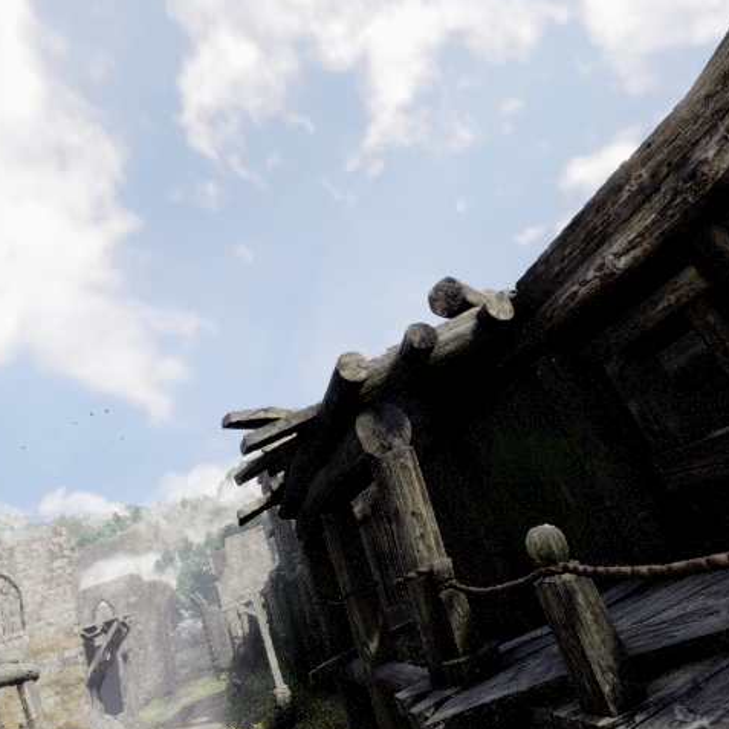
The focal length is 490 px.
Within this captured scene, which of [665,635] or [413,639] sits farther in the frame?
[413,639]

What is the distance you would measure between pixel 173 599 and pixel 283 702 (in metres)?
32.4

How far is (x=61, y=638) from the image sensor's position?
70.5 ft

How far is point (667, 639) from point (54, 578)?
27.9 m

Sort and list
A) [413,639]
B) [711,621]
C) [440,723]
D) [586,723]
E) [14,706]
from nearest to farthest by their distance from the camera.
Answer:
[586,723] → [711,621] → [440,723] → [413,639] → [14,706]

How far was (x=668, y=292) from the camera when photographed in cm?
400

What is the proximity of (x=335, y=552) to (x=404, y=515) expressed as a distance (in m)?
2.34

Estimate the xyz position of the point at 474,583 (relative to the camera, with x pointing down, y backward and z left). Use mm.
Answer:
(3357, -7540, -1641)

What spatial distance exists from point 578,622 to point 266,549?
5150 centimetres

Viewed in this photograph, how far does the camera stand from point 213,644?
43363 millimetres

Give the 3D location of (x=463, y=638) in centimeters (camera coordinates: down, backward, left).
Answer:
(201, -359, -71)

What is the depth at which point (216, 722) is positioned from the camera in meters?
22.4

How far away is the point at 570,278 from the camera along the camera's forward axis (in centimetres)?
490

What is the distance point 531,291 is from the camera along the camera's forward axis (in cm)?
545

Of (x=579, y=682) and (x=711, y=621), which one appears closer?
(x=579, y=682)

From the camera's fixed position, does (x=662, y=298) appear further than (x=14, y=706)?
No

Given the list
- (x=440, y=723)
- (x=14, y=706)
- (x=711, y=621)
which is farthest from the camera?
(x=14, y=706)

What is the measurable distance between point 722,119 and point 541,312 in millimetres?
2180

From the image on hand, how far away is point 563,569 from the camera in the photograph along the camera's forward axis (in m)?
2.39

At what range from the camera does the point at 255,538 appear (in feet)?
162

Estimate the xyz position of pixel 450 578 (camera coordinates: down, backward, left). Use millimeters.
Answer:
(1663, -3799, -642)

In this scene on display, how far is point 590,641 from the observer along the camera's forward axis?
2.24 m

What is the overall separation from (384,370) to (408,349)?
1.03 feet
